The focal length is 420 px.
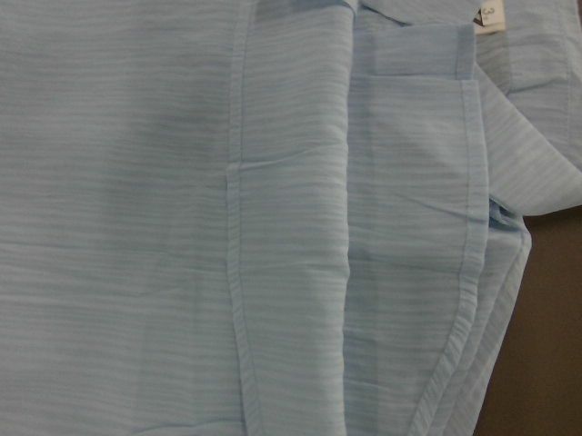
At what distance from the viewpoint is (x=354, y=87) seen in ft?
0.771

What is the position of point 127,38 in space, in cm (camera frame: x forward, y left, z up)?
(25.6, 10.0, 10.9)

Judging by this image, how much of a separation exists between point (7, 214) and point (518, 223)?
0.919 feet

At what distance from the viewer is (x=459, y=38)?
231 mm

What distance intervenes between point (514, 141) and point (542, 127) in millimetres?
18

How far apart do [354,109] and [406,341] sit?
12.6cm

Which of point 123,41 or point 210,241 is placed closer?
point 210,241

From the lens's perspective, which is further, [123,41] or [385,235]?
[123,41]

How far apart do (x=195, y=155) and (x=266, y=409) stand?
0.140 meters

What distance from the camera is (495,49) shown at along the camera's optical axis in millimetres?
231

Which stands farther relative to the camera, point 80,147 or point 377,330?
point 80,147

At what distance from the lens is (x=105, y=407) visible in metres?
0.213

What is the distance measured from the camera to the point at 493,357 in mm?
202

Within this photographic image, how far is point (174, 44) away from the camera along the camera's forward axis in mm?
252

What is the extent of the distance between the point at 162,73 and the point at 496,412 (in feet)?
0.833

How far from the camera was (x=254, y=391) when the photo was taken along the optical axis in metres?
0.206

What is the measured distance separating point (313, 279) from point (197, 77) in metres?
0.135

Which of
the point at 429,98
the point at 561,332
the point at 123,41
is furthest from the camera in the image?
the point at 123,41

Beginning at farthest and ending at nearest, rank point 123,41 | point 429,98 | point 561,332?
point 123,41 → point 429,98 → point 561,332

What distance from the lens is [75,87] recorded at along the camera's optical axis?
25.5cm

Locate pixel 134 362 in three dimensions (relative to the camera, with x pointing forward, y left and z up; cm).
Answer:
(21.7, 8.2, -7.6)

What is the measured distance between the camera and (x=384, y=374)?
204 mm

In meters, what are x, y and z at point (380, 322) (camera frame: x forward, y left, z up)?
(0.210, -0.044, -0.053)
